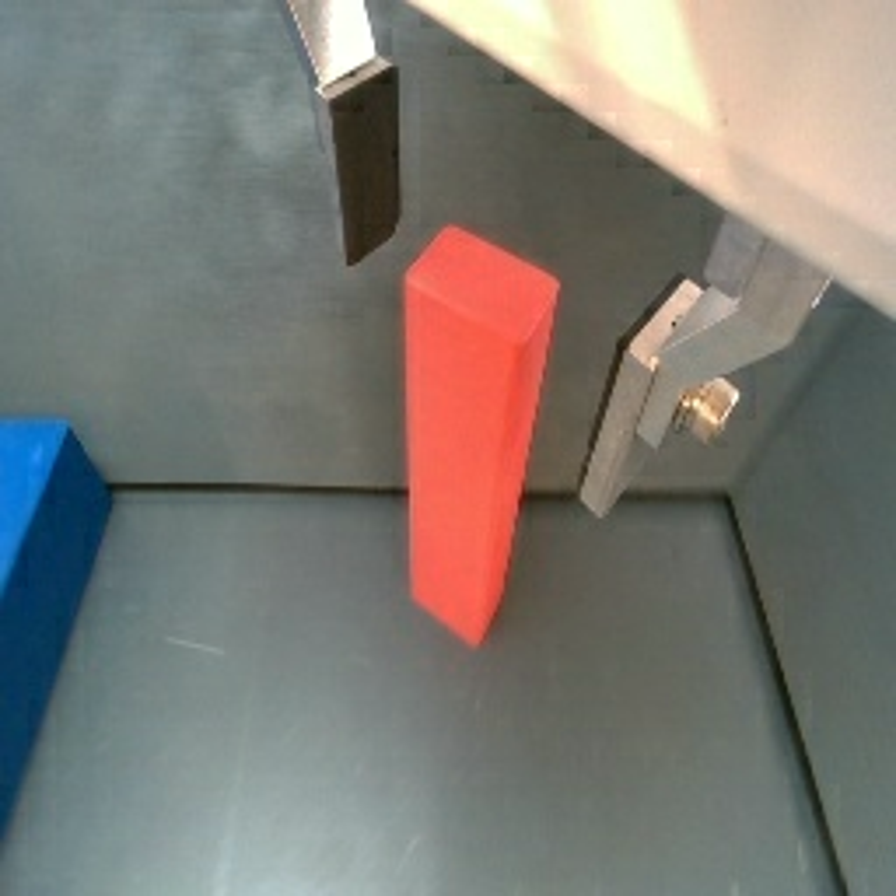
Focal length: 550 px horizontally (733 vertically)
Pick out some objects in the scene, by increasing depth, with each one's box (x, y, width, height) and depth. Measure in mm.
- red rectangular block: [406, 228, 154, 416]; 155 mm
- blue block: [0, 420, 112, 416]; 254 mm

